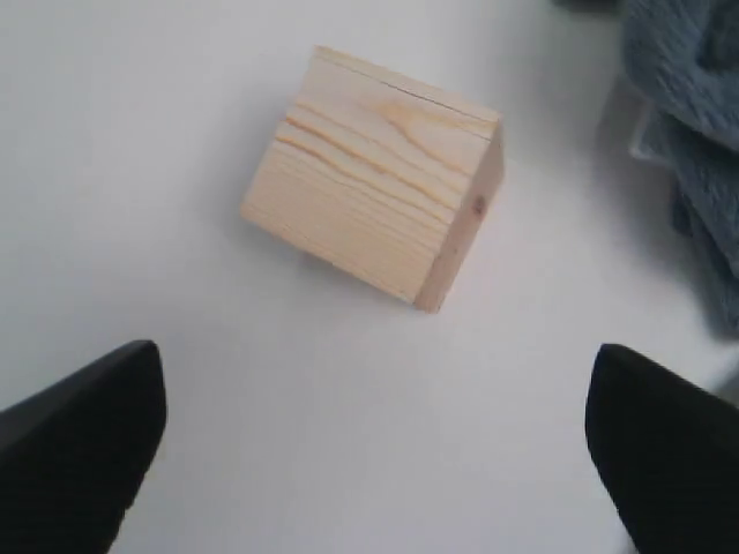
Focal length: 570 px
Question: Please report the distance between the lens and the towel near x=694, y=126. In mm, please. No need to be exact. Just the number.
Answer: 195

Question: Estimate how far from the lens the surface at x=217, y=285 is. In mm, please. No need to be exact. Just the number.
Answer: 308

Question: Let me know whether the cube near x=377, y=174 is farther from the camera than 100 mm. (Y/N)
Answer: Y

Question: The surface at x=559, y=136 further away than the surface at x=280, y=211? (Y/N)
Answer: Y

Question: Does the surface at x=79, y=241 fall at a range of less than 240 mm from the camera? (Y/N)
Answer: N

Question: what is distance of the surface at x=489, y=95 to the camera
In mm, please. No need to be exact. Just the number.
Answer: 286

Question: Work out how far the cube near x=377, y=174 is from the towel near x=694, y=126. In mm, please. No need to be exact. Just the number.
Answer: 110

Question: Depth reading at the surface at x=325, y=406? In mm, please. No need to be exact. Just the number.
Answer: 285

